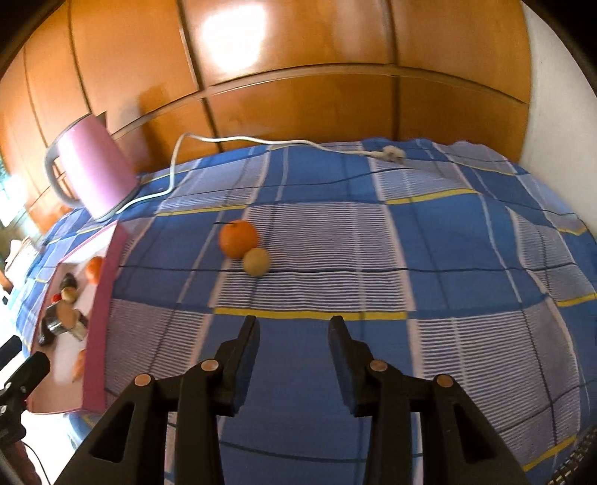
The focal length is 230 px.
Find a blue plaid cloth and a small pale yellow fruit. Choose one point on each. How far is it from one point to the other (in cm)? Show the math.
Blue plaid cloth: at (448, 260), depth ≈ 19.3 cm
Small pale yellow fruit: at (256, 260), depth ≈ 20.7 cm
Offset in the image plane ≈ 18.9 cm
Depth offset = 20.7 − 19.3 = 1.4 cm
Straight-line distance = √(offset in the image plane² + depth offset²) = √(18.9² + 1.4²) = 19.0 cm
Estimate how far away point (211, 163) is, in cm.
42.2
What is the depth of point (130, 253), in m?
0.272
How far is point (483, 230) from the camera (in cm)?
20.1
